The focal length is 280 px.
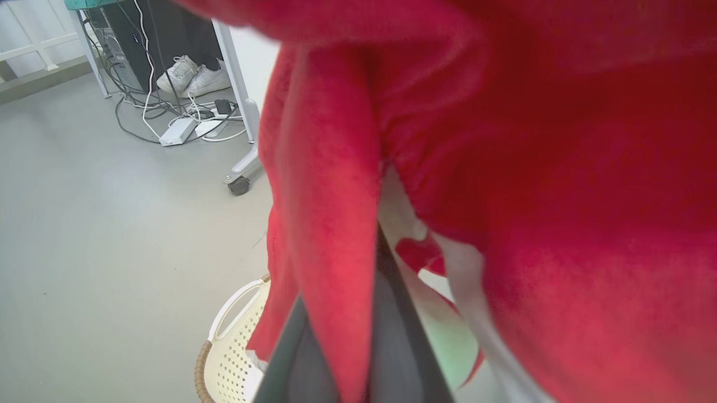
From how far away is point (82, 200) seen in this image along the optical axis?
2.933 feet

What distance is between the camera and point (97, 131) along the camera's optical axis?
127.0cm

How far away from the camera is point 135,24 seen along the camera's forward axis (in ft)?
4.183

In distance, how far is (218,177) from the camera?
0.960 meters

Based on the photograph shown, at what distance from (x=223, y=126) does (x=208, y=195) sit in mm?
488

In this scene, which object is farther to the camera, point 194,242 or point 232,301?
point 194,242

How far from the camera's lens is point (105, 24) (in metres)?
1.225

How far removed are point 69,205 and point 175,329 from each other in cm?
69.8

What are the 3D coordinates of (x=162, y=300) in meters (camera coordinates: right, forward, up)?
(-0.446, 0.620, -0.232)

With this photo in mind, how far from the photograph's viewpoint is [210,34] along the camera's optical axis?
141.1cm

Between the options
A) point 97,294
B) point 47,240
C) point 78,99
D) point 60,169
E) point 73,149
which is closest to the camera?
point 97,294

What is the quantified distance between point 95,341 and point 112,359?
6.9 centimetres

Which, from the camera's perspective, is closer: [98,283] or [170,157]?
[98,283]

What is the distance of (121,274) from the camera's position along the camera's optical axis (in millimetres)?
673

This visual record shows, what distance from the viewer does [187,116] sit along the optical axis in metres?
1.284

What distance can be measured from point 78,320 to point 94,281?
0.340 ft

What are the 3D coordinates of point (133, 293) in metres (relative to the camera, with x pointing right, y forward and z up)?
(-0.527, 0.632, -0.221)

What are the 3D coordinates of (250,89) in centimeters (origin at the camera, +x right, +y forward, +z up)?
(-32.2, 83.1, 33.7)

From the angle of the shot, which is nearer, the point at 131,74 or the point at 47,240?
the point at 47,240

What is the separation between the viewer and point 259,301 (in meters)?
0.476

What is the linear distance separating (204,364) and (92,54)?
6.589ft

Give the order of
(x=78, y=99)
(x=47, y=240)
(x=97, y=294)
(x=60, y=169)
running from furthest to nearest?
1. (x=78, y=99)
2. (x=60, y=169)
3. (x=47, y=240)
4. (x=97, y=294)

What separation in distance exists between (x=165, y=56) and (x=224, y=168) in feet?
3.013
